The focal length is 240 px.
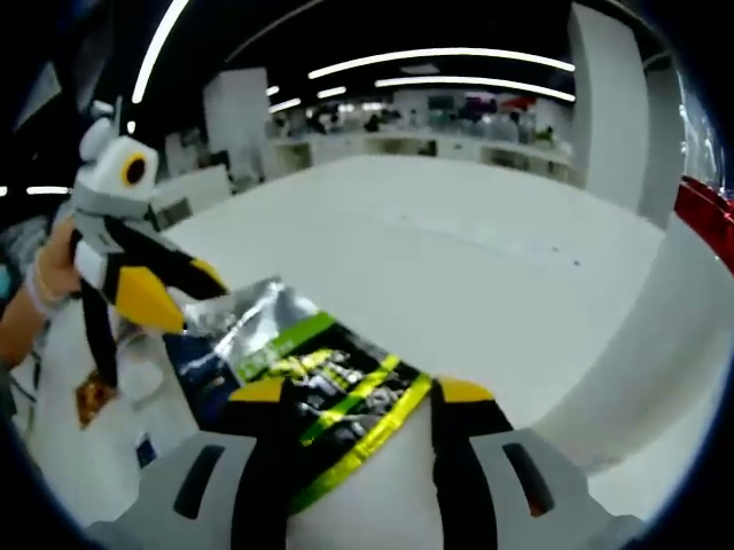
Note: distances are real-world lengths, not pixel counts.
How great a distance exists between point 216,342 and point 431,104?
525.4 centimetres

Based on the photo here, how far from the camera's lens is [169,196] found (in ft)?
4.376

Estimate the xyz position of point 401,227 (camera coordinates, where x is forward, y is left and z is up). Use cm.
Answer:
(28.7, -4.5, 5.7)

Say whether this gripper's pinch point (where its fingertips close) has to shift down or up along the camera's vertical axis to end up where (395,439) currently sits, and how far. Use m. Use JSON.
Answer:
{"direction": "down", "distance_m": 0.023}

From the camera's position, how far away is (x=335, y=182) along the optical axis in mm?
518

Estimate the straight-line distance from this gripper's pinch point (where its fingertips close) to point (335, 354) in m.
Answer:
0.032

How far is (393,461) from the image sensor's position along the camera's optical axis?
87mm

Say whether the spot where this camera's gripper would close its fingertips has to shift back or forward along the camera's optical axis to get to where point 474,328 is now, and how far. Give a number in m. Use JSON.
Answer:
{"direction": "forward", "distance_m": 0.023}

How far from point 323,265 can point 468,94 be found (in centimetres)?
506.5

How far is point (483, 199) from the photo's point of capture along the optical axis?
36.9 cm

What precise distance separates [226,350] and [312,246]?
151mm

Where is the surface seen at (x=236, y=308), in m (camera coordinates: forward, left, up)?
(0.180, 0.105, -0.028)

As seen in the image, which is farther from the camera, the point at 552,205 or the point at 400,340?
the point at 552,205

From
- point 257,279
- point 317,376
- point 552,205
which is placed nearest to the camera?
point 317,376

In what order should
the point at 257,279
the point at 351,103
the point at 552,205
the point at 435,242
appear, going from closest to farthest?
the point at 257,279 → the point at 435,242 → the point at 552,205 → the point at 351,103

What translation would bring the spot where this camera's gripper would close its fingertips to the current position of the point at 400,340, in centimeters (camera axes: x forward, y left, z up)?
(2.1, -1.2, 1.4)

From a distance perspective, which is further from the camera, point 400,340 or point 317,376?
point 400,340

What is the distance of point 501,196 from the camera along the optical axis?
388 millimetres

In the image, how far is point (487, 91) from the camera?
3.135m

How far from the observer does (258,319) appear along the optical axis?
0.169 metres

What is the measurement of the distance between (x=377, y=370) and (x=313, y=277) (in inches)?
4.40

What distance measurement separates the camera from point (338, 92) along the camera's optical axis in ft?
13.220

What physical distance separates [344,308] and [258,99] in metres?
5.040

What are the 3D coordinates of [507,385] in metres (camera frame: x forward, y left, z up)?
(0.111, -0.081, -0.063)

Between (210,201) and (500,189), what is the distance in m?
1.953

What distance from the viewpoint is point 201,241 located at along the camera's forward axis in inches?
12.86

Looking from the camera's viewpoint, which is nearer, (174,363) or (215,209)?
(174,363)
